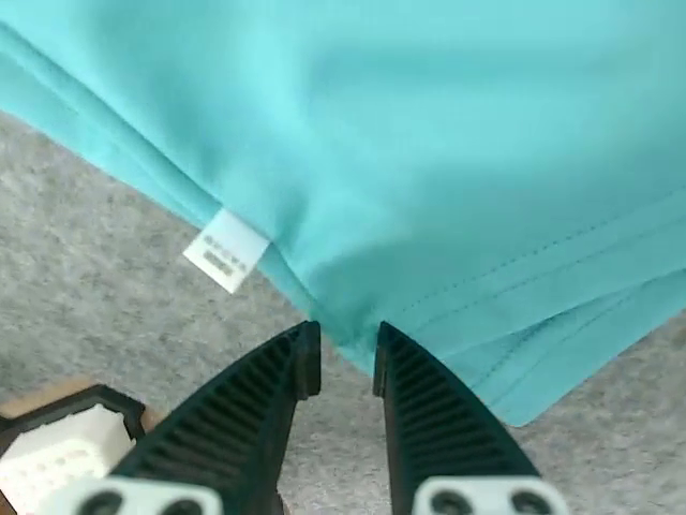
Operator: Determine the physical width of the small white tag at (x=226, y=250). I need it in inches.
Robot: Just about 0.6 in.
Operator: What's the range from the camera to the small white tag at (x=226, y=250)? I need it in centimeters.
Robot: It's about 12.5 cm away.
